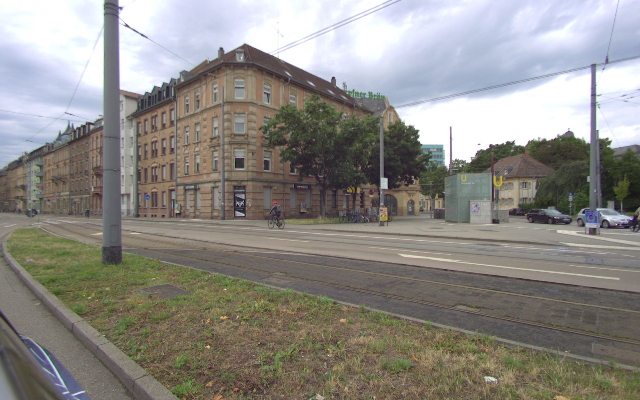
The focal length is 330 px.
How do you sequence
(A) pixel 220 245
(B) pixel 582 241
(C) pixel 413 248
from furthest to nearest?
(B) pixel 582 241 → (A) pixel 220 245 → (C) pixel 413 248

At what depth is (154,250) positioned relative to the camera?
37.9ft

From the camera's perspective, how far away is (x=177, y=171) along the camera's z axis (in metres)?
40.0

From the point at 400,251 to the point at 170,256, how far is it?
7174 millimetres

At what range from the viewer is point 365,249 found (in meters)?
11.6

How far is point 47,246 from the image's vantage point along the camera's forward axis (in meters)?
11.7

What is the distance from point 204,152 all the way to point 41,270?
29828 mm

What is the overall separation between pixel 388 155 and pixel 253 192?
15.1 m

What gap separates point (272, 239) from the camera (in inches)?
600

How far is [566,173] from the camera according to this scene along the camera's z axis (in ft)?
190

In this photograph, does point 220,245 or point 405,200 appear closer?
point 220,245

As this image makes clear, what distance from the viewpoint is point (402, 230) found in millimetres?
19851

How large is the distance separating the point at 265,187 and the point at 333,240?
69.2 feet

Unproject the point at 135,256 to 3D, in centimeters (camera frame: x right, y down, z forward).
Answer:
(-490, 153, 909)

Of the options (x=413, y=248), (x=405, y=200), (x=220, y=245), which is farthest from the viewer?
(x=405, y=200)

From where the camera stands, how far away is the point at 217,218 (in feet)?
113

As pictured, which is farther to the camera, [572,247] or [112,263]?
[572,247]

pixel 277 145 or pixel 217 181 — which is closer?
pixel 277 145

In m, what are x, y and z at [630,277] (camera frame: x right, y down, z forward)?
(6.38, 1.55, 6.73)

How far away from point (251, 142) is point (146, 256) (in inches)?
974

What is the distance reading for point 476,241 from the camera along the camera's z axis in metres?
14.7

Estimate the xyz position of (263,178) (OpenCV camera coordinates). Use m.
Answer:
(-5.33, -2.03, 34.55)

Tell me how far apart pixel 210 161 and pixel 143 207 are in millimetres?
17587
